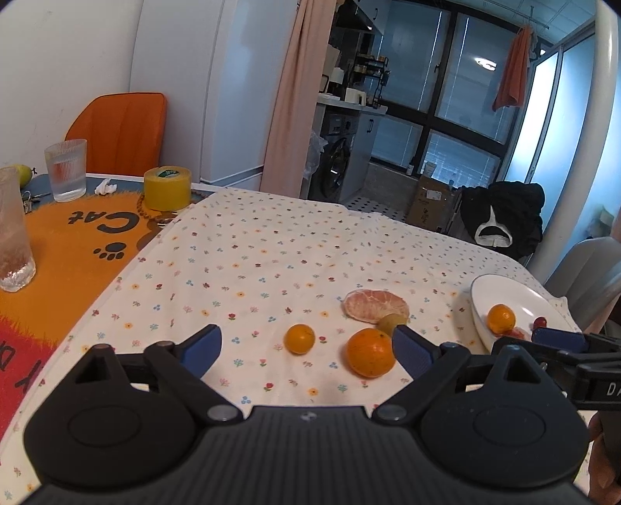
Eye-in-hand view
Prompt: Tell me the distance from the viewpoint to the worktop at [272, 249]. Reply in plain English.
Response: Somewhere near 367mm.

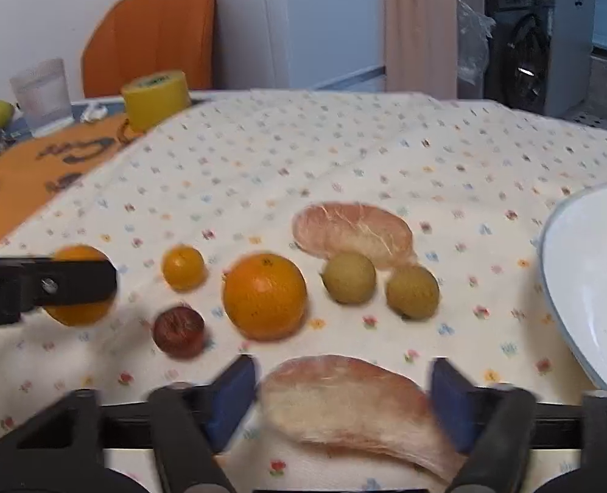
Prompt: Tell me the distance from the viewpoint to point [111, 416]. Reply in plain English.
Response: Somewhere near 84mm.

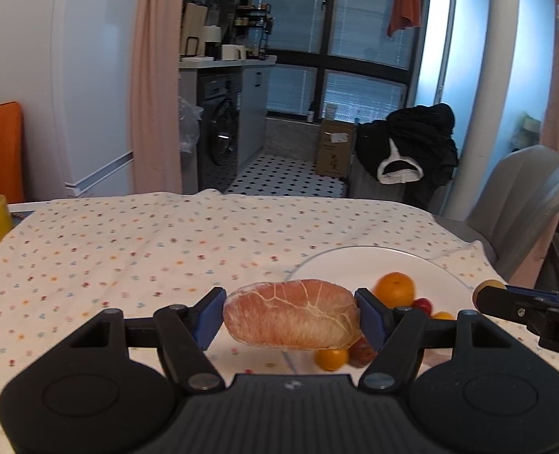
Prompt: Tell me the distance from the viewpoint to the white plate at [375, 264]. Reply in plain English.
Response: Somewhere near 304mm.

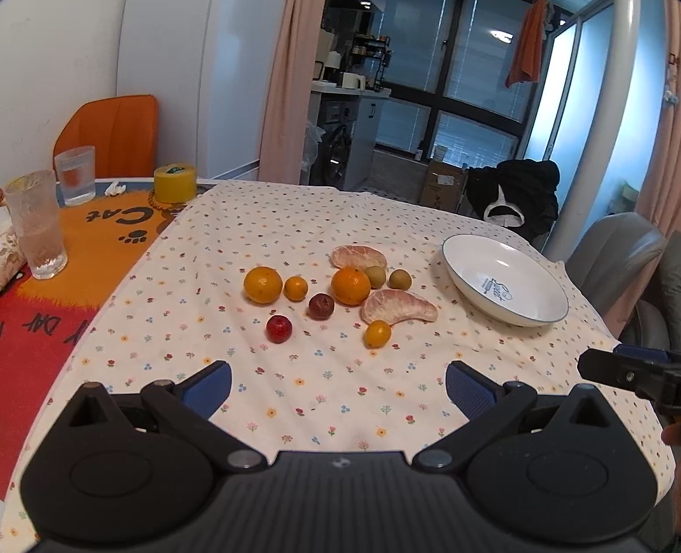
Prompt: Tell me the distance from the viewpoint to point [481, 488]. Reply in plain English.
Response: Somewhere near 46mm.

